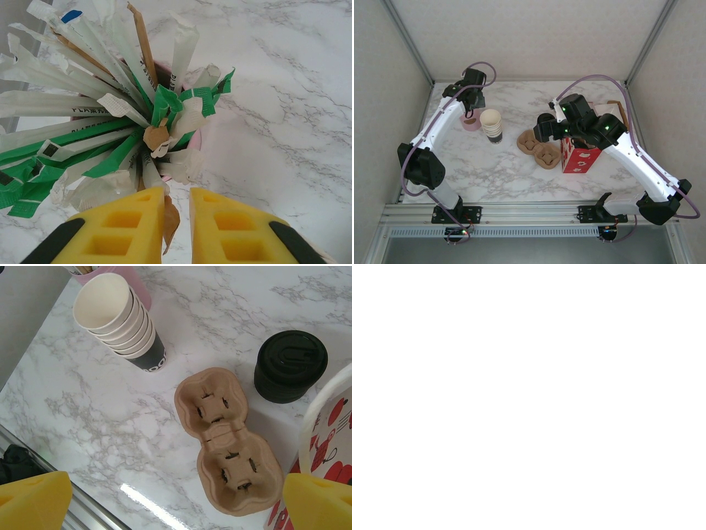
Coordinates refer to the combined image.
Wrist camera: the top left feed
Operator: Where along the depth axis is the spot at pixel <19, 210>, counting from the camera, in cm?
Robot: 10.5 centimeters
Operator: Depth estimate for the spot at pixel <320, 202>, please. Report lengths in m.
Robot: 0.281 meters
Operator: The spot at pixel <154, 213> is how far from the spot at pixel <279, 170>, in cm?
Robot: 27.1 centimeters
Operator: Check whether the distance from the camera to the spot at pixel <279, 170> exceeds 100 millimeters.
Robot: Yes
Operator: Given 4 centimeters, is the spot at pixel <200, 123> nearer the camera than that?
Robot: No
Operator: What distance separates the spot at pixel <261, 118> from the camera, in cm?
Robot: 30.7 centimeters
